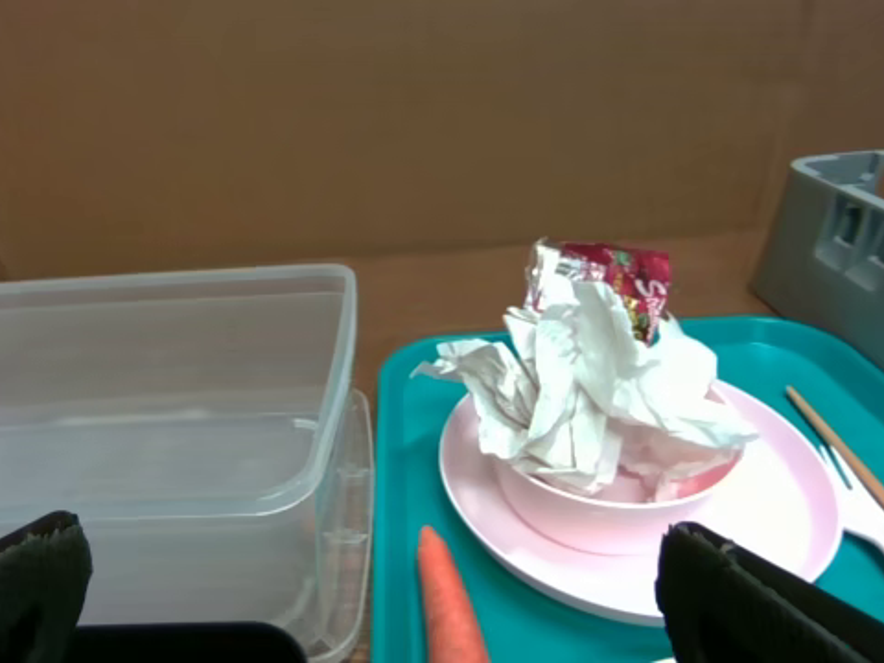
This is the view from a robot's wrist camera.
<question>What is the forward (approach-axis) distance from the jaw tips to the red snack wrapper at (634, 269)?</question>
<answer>about 21.4 centimeters</answer>
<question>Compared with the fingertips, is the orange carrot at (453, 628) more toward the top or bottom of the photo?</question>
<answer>bottom</answer>
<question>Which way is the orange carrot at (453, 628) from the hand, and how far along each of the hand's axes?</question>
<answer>right by 3.1 centimeters; down by 13.4 centimeters; forward by 8.8 centimeters</answer>
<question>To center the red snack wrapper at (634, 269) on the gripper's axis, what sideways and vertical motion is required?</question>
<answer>right by 13.1 centimeters; down by 3.1 centimeters</answer>
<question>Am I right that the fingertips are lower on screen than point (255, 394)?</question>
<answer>yes</answer>
